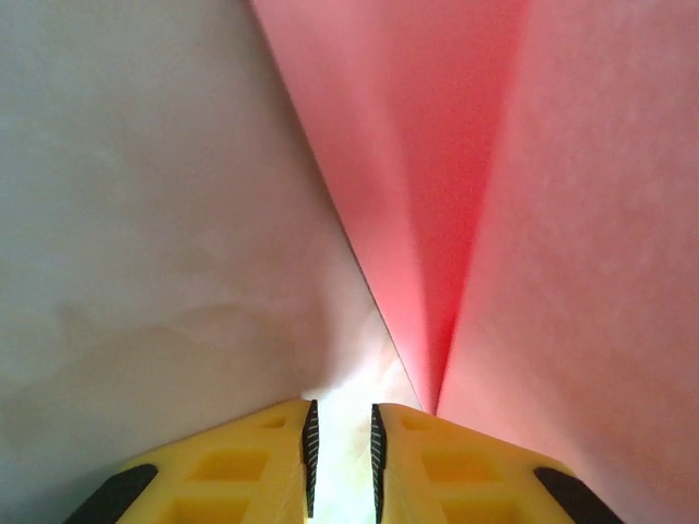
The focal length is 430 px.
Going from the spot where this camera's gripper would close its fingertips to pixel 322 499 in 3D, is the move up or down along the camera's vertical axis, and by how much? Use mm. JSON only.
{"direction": "down", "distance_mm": 30}

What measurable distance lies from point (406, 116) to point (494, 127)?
0.016m

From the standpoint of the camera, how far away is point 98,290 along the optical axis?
55 millimetres

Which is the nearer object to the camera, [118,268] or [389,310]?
[118,268]

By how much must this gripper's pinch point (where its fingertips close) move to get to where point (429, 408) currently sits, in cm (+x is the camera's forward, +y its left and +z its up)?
(3.2, -2.5, -0.8)

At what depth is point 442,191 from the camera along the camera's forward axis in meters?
0.078

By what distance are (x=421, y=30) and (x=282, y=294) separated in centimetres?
4.8

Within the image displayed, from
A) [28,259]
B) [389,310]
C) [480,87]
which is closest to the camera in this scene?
[28,259]

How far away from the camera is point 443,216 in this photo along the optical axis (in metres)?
0.081

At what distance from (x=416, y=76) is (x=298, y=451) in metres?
0.062

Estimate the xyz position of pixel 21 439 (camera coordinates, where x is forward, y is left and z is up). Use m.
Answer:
(0.054, 0.041, -0.022)

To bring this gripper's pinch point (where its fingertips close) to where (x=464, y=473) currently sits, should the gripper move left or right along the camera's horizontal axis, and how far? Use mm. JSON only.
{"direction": "right", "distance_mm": 20}

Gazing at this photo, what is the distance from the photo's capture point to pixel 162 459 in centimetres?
6.6

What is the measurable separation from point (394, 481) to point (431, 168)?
0.169 ft

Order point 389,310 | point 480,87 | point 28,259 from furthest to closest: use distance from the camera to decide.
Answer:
point 389,310, point 480,87, point 28,259

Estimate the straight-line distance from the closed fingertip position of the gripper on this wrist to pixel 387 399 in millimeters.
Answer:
33

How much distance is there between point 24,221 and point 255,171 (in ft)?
0.100

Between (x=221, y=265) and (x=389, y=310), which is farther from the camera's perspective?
(x=389, y=310)

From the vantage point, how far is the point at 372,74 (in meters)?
0.063

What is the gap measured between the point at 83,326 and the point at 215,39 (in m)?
0.041

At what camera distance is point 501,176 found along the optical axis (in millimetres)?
76

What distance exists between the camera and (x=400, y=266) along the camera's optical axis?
8.8cm

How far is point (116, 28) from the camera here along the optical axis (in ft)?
0.152

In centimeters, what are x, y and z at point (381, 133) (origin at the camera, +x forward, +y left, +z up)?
(6.9, -0.6, 2.1)

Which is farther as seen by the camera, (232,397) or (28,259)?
(232,397)

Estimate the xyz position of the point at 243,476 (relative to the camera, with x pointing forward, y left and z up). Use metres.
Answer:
(0.071, 0.016, -0.035)

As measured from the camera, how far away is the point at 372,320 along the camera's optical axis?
0.342ft
